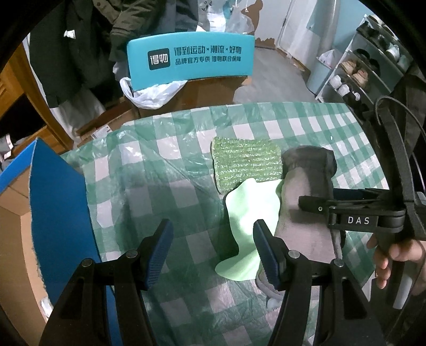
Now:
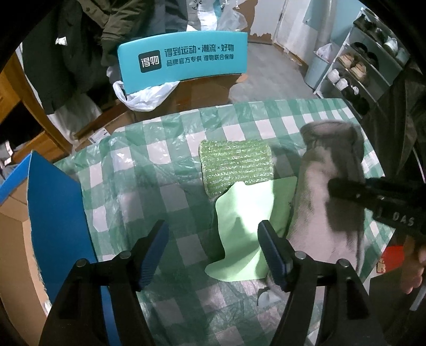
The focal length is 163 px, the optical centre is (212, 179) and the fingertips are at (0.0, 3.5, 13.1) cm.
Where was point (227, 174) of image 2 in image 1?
[239, 171]
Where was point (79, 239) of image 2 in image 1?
[81, 236]
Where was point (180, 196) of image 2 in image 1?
[191, 192]
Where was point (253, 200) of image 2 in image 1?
[262, 197]
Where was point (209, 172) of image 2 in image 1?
[222, 168]
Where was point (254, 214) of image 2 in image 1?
[264, 212]
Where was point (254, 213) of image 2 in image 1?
[264, 211]
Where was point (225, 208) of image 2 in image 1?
[236, 205]
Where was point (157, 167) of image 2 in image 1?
[167, 162]
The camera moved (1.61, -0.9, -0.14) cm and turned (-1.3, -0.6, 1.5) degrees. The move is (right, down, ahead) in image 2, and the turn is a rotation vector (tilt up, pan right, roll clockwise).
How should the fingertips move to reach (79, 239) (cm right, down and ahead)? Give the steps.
Match in image 1: (81, 236)
Lens distortion: too large to triangulate
Estimated depth: about 14.0 cm
Right of the camera: about -16.3 cm
Down from the camera: about 7.4 cm
Offset = (right, down, depth) - fingertips = (-16.3, 7.4, 14.0) - (0.0, 3.5, 13.1) = (-16.3, 3.9, 0.9) cm
Between the fingers? no
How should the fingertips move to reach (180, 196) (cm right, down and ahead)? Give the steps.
Match in image 1: (191, 192)
Lens distortion: small
Without the rotation = (191, 192) rotated by (1.3, 0.6, -1.5) degrees = (193, 189)
Shift in x = 193 - 180 = 13 px
Pixels from centre = 193 - 212 = -19 px
Depth = (focal length * move right - pixels from centre * move ahead) / shift = (163 * 1.61 - (-19) * (-0.14)) / 13 = (262.43 - 2.66) / 13 = 259.77 / 13 = 20.0 cm
Right of the camera = (x - centre x) * depth / focal length = (180 - 212) * 20.0 / 163 = -3.9 cm
Down from the camera = (y - centre y) * depth / focal length = (196 - 179) * 20.0 / 163 = 2.1 cm
Offset = (right, down, depth) - fingertips = (-3.9, 2.1, 20.0) - (0.0, 3.5, 13.1) = (-3.9, -1.4, 6.9) cm
Between the fingers? no
